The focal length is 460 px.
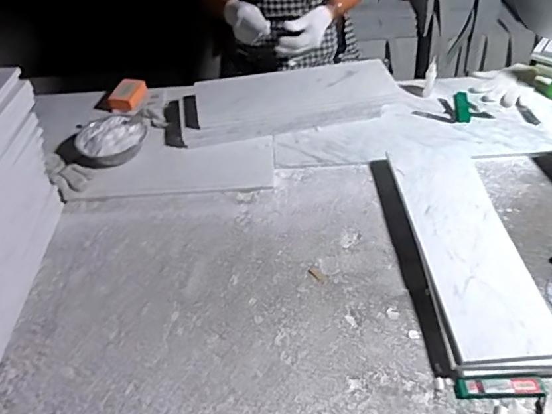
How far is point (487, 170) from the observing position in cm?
95.6

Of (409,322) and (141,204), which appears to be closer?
(409,322)

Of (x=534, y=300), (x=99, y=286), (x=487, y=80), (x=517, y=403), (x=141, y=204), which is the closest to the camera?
(x=517, y=403)

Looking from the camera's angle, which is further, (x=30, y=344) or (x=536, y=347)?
(x=30, y=344)

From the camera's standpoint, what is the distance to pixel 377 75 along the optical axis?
1109mm

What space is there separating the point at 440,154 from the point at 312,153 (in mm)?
267

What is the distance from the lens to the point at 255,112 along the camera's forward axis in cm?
106.1

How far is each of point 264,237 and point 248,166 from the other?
200mm

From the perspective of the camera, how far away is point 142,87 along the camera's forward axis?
3.979 ft

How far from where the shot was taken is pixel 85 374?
70.1cm

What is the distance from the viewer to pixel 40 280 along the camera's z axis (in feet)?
2.733

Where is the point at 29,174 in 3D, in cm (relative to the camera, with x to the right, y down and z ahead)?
(-44.5, -5.9, 83.6)

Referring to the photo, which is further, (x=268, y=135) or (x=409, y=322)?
(x=268, y=135)

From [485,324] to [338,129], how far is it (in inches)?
21.06

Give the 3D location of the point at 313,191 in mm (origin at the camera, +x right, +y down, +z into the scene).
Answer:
(76, -32, 943)

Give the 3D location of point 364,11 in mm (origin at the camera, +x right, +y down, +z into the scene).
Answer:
(407, -899, 2132)

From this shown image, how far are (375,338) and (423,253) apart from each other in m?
0.167

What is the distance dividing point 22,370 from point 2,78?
1.505 ft

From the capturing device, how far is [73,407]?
2.184 ft

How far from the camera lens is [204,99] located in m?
1.067

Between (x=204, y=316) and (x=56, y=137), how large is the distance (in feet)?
2.184

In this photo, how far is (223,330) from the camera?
29.02 inches

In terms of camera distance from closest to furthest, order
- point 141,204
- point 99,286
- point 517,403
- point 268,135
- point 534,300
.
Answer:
1. point 517,403
2. point 534,300
3. point 99,286
4. point 141,204
5. point 268,135
